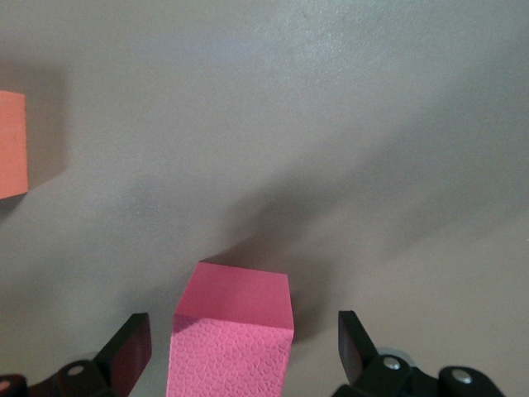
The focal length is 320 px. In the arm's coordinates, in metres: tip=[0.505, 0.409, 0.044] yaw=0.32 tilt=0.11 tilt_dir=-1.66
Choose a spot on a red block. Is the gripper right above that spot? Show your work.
Red block: pixel (235, 332)
Where the gripper would land: (245, 316)
Offset right in the picture ≈ -0.003 m
Offset up in the picture ≈ 0.002 m
Picture right, in the arm's axes = (cos(yaw), sin(yaw)) = (cos(0.32), sin(0.32)) = (0.949, 0.315)
Picture up, in the arm's axes = (-sin(yaw), cos(yaw)) = (-0.315, 0.949)
Move = offset right · picture right + offset up · picture up = -0.003 · (0.949, 0.315) + 0.002 · (-0.315, 0.949) = (-0.003, 0.001) m
New position = tip + move = (0.505, 0.409) + (-0.003, 0.001) = (0.502, 0.410) m
Length of the move = √((-0.003)² + 0.001²) = 0.003 m
Lined up (within 0.02 m)? 0.003 < 0.02, so yes
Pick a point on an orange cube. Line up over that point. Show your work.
Orange cube: pixel (10, 145)
Where the gripper would land: (245, 316)
Offset right in the picture ≈ -0.137 m
Offset up in the picture ≈ 0.086 m
Picture right, in the arm's axes = (cos(yaw), sin(yaw)) = (cos(0.32), sin(0.32)) = (0.949, 0.315)
Picture up, in the arm's axes = (-sin(yaw), cos(yaw)) = (-0.315, 0.949)
Move = offset right · picture right + offset up · picture up = -0.137 · (0.949, 0.315) + 0.086 · (-0.315, 0.949) = (-0.157, 0.038) m
New position = tip + move = (0.505, 0.409) + (-0.157, 0.038) = (0.348, 0.447) m
Length of the move = √((-0.157)² + 0.038²) = 0.162 m
Lined up before moving (within 0.02 m)? 0.162 ≥ 0.02, so no
